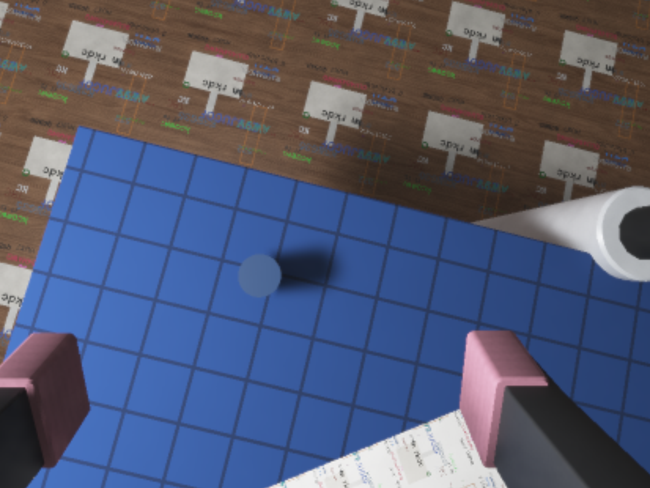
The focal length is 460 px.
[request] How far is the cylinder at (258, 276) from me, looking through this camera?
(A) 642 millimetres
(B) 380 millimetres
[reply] (B)
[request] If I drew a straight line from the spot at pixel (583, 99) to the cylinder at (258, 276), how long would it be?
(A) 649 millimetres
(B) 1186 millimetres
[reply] (B)
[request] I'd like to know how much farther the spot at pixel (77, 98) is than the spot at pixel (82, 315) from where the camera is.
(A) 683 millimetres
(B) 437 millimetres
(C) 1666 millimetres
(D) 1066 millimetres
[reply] (A)
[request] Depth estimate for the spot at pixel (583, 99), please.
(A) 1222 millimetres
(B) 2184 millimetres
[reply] (A)
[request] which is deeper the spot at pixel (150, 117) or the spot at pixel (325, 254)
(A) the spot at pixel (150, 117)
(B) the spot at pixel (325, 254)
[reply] (A)
